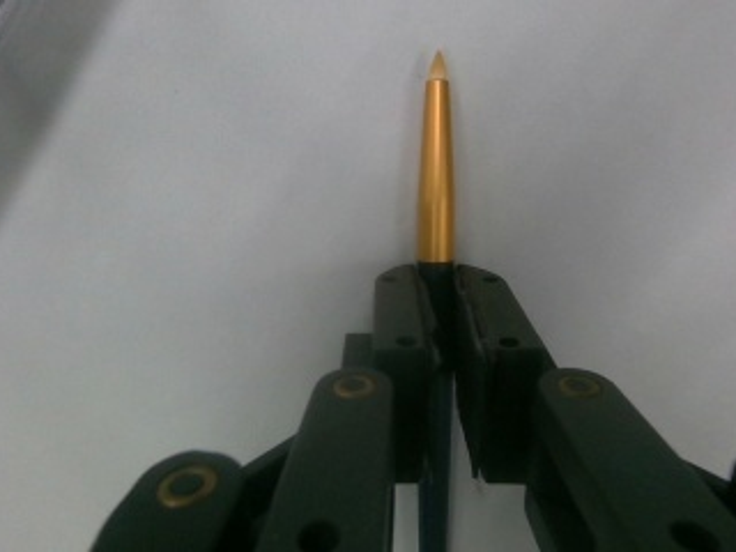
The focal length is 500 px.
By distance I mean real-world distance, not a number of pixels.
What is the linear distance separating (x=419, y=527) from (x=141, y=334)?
0.237 ft

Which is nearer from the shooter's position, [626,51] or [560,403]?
[560,403]

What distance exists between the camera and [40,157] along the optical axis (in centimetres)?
10.4

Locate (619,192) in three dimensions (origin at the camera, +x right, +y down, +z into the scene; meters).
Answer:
(0.054, -0.018, 0.105)

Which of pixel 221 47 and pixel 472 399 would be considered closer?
pixel 472 399

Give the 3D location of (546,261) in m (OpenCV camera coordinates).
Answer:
(0.039, -0.003, 0.108)

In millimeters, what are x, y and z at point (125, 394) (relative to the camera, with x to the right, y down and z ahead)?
(-55, 27, 115)

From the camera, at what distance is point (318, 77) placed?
101 mm

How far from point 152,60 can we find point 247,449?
0.086 m

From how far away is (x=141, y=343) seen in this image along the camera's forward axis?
0.369 feet

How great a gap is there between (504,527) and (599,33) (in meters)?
0.113

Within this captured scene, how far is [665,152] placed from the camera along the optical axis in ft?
0.338

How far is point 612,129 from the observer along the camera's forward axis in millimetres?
102

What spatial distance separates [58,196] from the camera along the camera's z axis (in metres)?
0.106

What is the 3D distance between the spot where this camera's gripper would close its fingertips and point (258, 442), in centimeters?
5.1

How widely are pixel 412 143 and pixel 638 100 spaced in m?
0.048

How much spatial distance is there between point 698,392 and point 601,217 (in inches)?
1.94

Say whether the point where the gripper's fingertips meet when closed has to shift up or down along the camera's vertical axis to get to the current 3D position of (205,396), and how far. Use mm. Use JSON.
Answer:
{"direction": "down", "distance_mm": 20}

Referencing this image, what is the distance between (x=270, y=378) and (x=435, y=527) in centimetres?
4.7

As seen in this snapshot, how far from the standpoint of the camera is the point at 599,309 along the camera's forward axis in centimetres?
11.0

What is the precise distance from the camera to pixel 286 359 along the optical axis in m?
0.113

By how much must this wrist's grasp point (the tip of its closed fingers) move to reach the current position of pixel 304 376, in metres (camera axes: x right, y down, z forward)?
(-0.028, 0.015, 0.001)

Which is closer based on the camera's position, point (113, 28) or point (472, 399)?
point (472, 399)

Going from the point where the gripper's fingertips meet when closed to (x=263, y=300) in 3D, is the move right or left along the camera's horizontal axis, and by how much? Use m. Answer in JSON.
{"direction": "left", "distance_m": 0.037}

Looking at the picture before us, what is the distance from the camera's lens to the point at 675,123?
102 mm
